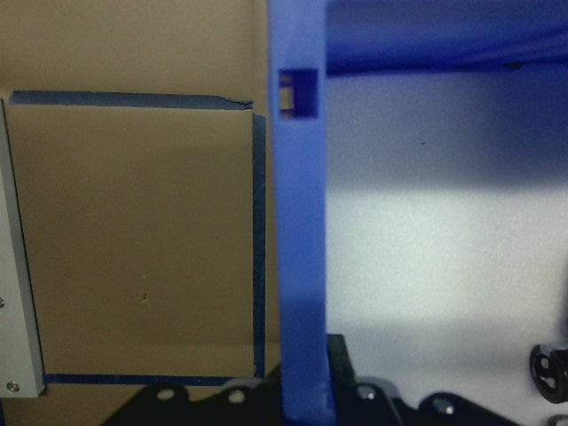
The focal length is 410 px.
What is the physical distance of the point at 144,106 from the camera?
306mm

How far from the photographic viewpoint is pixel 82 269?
335mm

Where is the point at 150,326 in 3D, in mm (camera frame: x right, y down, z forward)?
(-117, 97, 350)

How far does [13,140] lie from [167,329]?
0.627 feet

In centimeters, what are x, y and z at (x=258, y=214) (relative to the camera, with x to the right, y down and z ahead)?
(-2.3, 0.2, 32.7)

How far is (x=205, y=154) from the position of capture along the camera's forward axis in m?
0.32

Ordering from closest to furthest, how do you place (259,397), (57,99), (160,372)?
(259,397)
(57,99)
(160,372)

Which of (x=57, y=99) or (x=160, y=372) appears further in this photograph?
(x=160, y=372)

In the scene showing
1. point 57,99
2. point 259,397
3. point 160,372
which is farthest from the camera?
point 160,372

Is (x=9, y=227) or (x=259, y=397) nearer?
(x=259, y=397)

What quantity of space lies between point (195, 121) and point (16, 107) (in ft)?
0.43

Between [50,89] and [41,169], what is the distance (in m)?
0.06

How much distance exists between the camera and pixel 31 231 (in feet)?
1.07

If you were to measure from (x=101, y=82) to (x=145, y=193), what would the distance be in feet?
0.28

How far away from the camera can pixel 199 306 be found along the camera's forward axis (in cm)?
34.6

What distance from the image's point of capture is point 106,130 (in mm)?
309

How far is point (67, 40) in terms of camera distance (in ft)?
0.96

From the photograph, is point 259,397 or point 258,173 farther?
point 258,173

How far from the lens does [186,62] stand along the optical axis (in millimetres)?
299

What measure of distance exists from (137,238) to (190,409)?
0.25 meters

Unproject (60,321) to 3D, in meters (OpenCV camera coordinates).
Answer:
(-0.192, 0.092, 0.346)

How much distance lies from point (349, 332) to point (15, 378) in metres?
0.28

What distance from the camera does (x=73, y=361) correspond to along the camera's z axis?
35.6 centimetres
